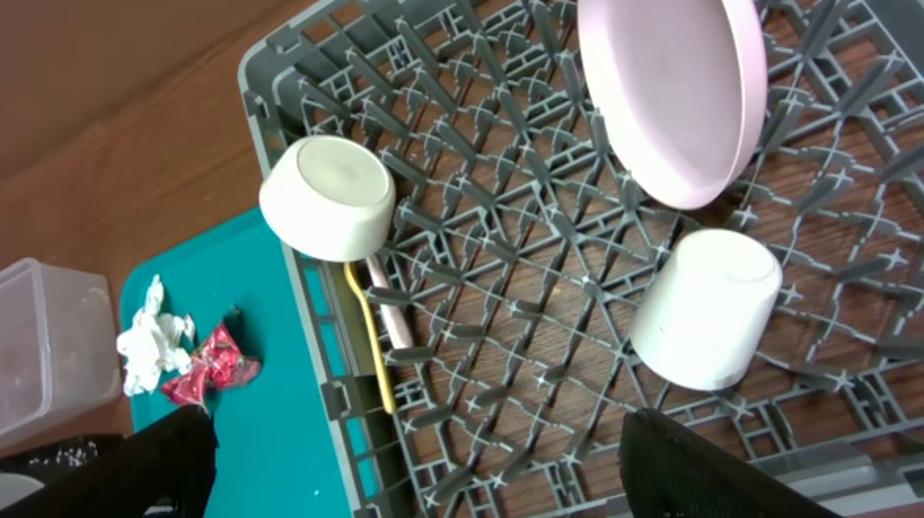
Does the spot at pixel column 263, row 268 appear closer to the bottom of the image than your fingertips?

No.

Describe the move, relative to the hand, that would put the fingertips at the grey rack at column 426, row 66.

Right by 0.7 centimeters, up by 2.5 centimeters and forward by 44.9 centimeters.

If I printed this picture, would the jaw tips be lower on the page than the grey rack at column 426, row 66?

Yes.

